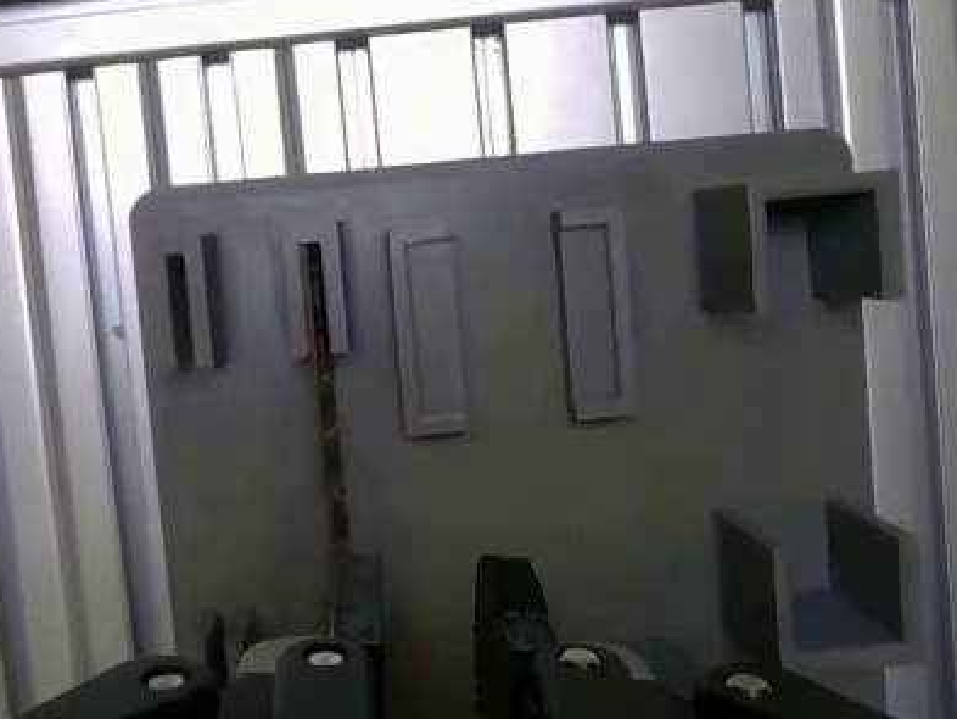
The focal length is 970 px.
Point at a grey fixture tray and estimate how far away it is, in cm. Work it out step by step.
Pixel: (600, 349)
Endpoints: (164, 525), (867, 460)
Apparent span = √((867 - 164)² + (525 - 460)²) = 706 px
True span ≈ 20.5 cm
Distance from the camera = focal length × true span / apparent span = 970 × 20.5 / 706 = 28.2 cm
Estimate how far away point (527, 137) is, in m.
0.28
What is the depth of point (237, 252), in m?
0.27
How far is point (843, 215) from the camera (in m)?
0.25
